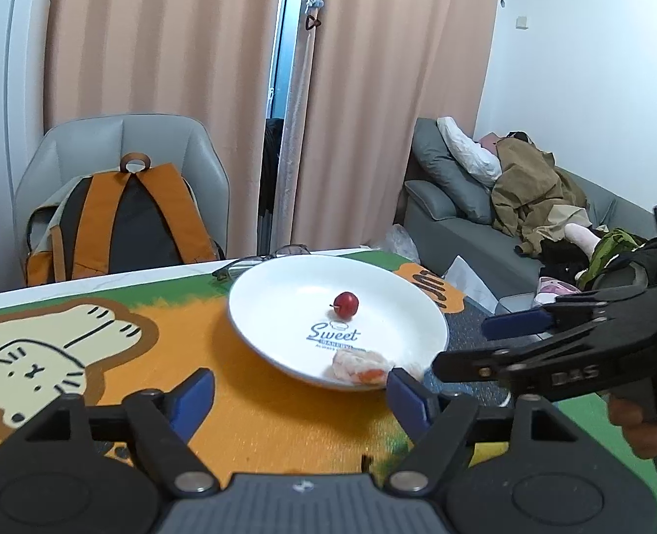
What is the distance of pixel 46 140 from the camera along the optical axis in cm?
57.0

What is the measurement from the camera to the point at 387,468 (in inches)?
8.95

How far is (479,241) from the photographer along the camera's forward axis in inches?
68.62

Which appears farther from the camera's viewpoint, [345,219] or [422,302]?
[345,219]

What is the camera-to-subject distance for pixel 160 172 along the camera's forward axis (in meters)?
0.65

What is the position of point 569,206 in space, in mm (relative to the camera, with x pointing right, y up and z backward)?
(1326, 349, -1677)

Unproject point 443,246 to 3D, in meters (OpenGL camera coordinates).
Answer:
(0.615, 0.114, -1.905)

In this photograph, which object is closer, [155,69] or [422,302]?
[422,302]

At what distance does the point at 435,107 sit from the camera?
2060mm

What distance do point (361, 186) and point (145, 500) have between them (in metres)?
1.94

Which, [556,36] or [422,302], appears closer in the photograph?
[422,302]

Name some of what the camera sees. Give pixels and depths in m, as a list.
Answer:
- white plate (286, 299): 0.372 m
- small red cherry (345, 302): 0.367 m
- backpack (129, 224): 0.580 m

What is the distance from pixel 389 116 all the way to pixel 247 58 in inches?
32.94

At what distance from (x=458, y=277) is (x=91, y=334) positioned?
5.386ft

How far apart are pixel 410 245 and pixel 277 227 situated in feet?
2.56

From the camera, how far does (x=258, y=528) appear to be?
0.143 ft

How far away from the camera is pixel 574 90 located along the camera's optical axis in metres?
1.79

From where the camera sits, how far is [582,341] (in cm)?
14.0
